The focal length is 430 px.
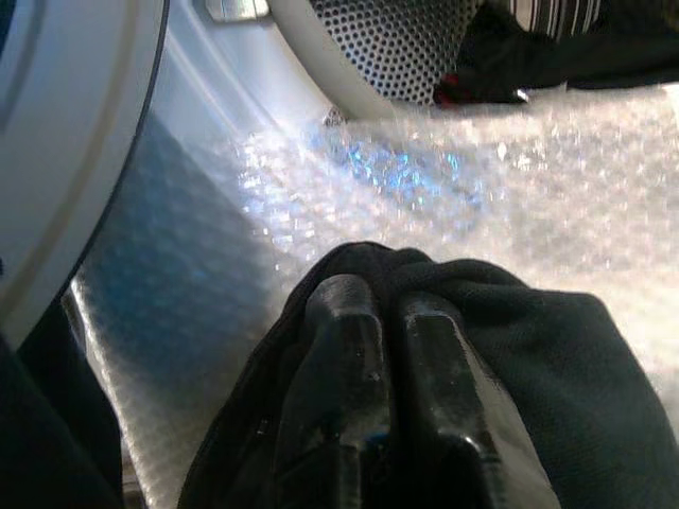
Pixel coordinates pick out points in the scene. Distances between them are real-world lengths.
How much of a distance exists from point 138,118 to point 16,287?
0.199ft

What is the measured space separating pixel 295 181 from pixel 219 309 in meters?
0.06

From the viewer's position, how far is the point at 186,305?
180mm

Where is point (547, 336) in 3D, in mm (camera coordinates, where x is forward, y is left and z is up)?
(99, -48, -19)

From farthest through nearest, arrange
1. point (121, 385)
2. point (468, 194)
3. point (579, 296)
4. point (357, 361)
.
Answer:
1. point (121, 385)
2. point (468, 194)
3. point (579, 296)
4. point (357, 361)

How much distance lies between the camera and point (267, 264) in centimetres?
17.3

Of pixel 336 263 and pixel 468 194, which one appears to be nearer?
pixel 336 263

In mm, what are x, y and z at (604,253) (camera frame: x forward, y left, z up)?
(177, -109, 0)

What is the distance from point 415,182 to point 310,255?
0.05 metres

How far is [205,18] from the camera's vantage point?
183 mm

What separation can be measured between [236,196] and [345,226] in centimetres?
4.5

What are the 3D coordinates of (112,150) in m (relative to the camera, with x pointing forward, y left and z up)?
(0.131, 0.070, 0.032)

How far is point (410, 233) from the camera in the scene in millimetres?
171

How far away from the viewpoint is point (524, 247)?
173mm

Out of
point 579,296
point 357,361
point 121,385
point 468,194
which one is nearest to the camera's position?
point 357,361

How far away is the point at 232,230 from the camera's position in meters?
0.17

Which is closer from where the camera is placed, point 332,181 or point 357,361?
point 357,361

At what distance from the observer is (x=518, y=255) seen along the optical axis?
0.17 metres

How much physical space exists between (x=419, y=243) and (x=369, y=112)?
58mm

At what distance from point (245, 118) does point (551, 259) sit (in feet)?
0.46

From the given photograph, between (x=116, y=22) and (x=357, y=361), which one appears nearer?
(x=357, y=361)

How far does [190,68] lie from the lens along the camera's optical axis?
17.7cm

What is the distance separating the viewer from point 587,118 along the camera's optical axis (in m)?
0.17
